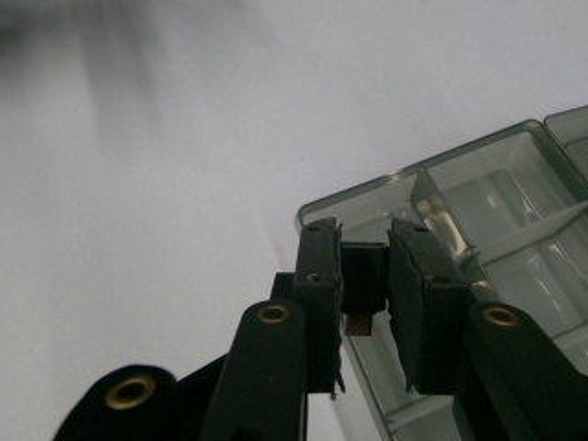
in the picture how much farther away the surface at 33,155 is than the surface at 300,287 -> 20.5 centimetres
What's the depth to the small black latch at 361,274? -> 8.4 centimetres
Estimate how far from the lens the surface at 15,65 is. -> 30.6 centimetres
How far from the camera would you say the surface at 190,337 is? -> 21.0 centimetres
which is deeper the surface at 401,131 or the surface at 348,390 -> the surface at 401,131
